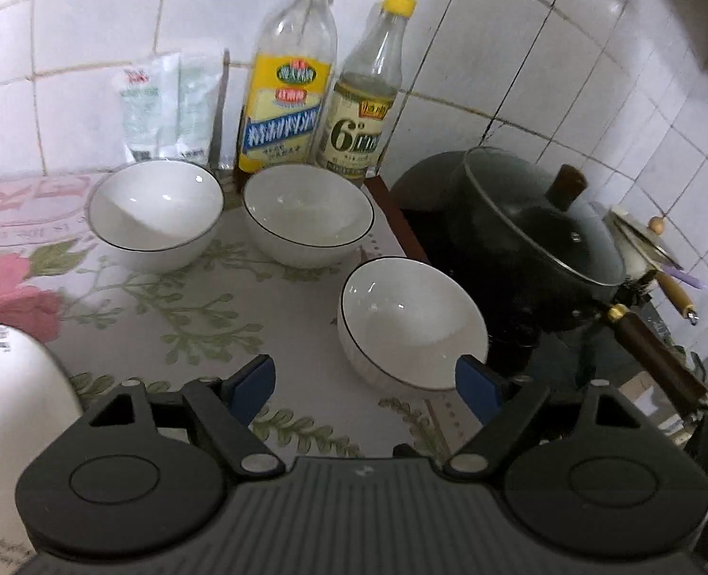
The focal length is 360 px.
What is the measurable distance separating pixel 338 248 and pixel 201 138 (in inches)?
7.62

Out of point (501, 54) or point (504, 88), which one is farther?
point (504, 88)

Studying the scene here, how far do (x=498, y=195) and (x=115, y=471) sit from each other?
36.2 centimetres

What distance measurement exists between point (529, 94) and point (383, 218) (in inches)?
12.07

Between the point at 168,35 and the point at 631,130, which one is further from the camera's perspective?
the point at 631,130

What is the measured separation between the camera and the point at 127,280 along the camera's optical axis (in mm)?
257

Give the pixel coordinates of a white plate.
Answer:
(18, 388)

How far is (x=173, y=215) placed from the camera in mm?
296

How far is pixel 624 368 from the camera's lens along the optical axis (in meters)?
0.550

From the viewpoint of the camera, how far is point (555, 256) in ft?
0.950

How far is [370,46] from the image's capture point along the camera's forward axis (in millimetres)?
297

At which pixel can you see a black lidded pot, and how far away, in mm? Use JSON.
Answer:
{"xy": [524, 239], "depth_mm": 295}

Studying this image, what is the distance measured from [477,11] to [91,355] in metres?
0.521

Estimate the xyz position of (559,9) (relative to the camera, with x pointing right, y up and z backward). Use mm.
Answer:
(281, 379, -308)

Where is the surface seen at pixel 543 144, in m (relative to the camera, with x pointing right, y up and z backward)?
(0.328, 0.246, -0.515)

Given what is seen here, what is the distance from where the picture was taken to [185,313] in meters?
0.259

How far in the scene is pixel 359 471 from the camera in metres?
0.059

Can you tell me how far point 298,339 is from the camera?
278 millimetres
